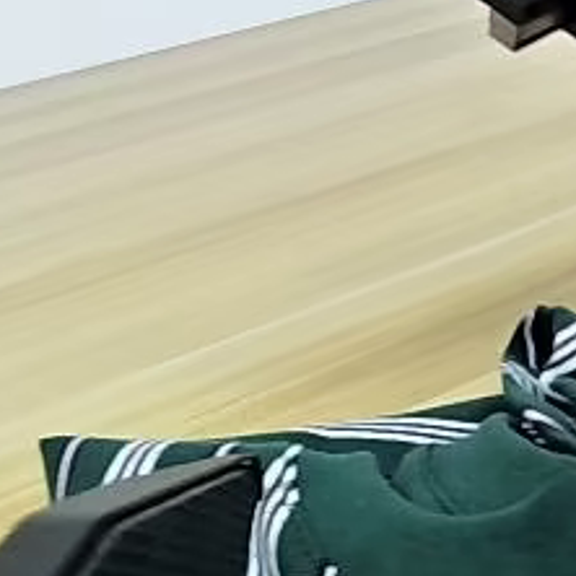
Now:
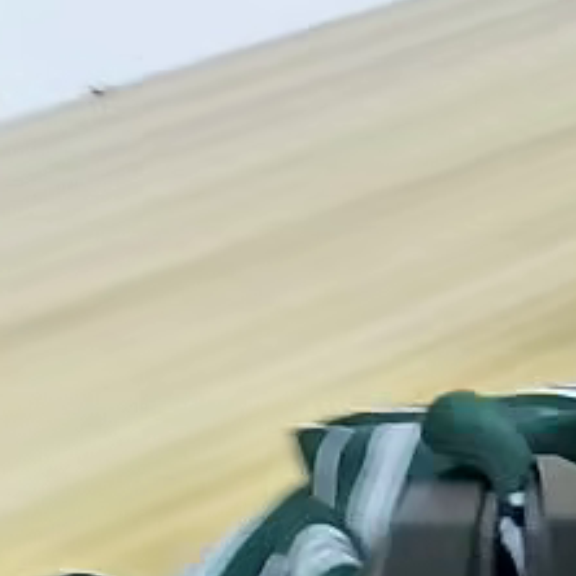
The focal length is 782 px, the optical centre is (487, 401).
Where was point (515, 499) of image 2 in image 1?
moved
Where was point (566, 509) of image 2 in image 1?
moved
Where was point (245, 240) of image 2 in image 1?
[61, 270]
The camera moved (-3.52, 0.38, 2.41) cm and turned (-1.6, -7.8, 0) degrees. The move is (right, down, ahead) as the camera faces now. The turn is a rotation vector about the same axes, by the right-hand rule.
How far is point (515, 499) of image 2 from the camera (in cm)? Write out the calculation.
Same point in image 1: it moved, so can't triangulate
Estimated depth ≈ 9.2 cm
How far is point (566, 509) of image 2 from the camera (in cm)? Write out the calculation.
Same point in image 1: it moved, so can't triangulate
Estimated depth ≈ 8.2 cm
